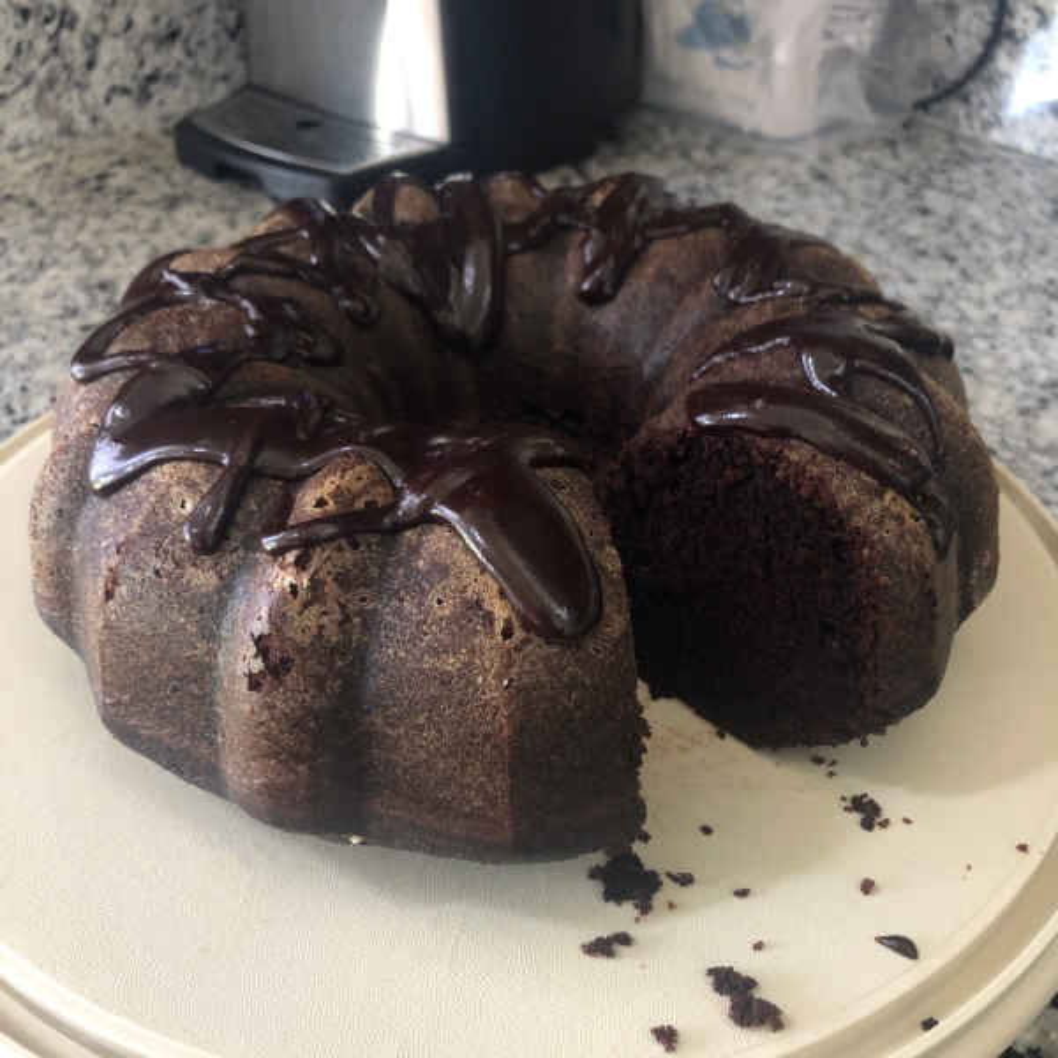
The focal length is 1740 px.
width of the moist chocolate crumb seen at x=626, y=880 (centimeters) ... 1.6
